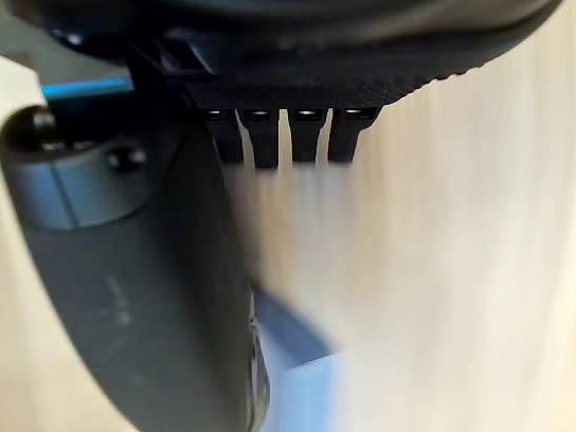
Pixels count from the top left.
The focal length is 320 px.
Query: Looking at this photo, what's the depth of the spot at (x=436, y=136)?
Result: Roughly 7.2in.
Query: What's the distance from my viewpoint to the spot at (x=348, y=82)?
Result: Roughly 2.5in.
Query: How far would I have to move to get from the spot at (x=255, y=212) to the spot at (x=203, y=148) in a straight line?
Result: Roughly 4.2in.
